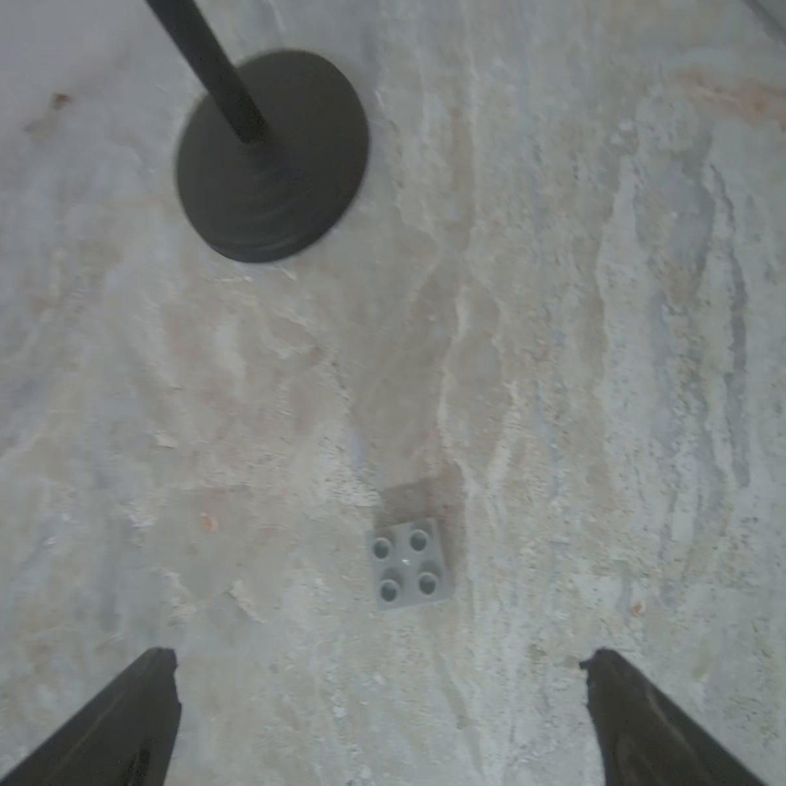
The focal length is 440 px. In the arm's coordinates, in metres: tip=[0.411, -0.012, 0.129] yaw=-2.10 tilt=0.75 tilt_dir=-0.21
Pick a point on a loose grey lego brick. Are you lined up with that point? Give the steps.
Loose grey lego brick: at (409, 571)
Where the gripper would land, going straight down: (447, 598)
Error right in the image ≈ -0.014 m
Error up in the image ≈ 0.012 m
Image right, in the arm's axes = (cos(yaw), sin(yaw)) = (cos(-2.10), sin(-2.10)) = (-0.505, -0.863)
Image up, in the arm's axes = (-sin(yaw), cos(yaw)) = (0.863, -0.505)
Move = error right · image right + error up · image up = -0.014 · (-0.505, -0.863) + 0.012 · (0.863, -0.505) = (0.017, 0.006) m
Target = tip + move = (0.411, -0.012) + (0.017, 0.006) = (0.428, -0.006) m
Length of the move = √(0.017² + 0.006²) = 0.018 m
Lined up (within 0.02 m)? 0.018 < 0.02, so yes
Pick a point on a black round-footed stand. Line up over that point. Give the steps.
Black round-footed stand: at (272, 157)
Where the gripper would land, going straight down: (447, 598)
Error right in the image ≈ -0.089 m
Error up in the image ≈ 0.218 m
Image right, in the arm's axes = (cos(yaw), sin(yaw)) = (cos(-2.10), sin(-2.10)) = (-0.505, -0.863)
Image up, in the arm's axes = (-sin(yaw), cos(yaw)) = (0.863, -0.505)
Move = error right · image right + error up · image up = -0.089 · (-0.505, -0.863) + 0.218 · (0.863, -0.505) = (0.233, -0.033) m
Target = tip + move = (0.411, -0.012) + (0.233, -0.033) = (0.644, -0.045) m
Length of the move = √(0.233² + (-0.033)²) = 0.235 m
Lined up to begin with (within 0.02 m)? 0.235 ≥ 0.02, so no
